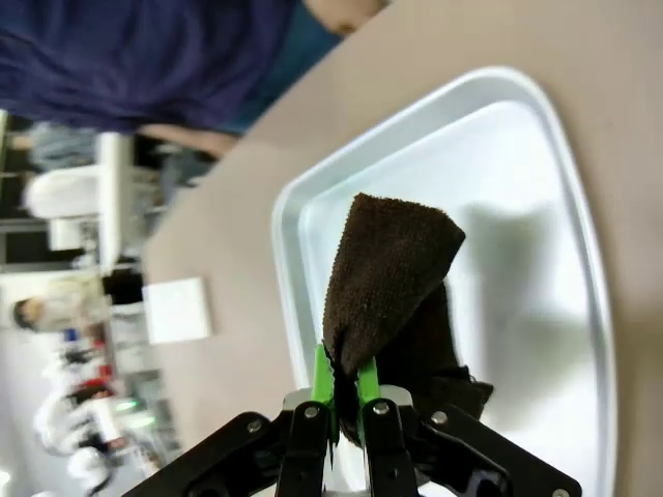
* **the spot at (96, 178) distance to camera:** 3.07 m
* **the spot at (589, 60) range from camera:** 0.17 m
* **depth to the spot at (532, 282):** 0.22 m
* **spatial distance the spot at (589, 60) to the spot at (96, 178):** 3.81 m
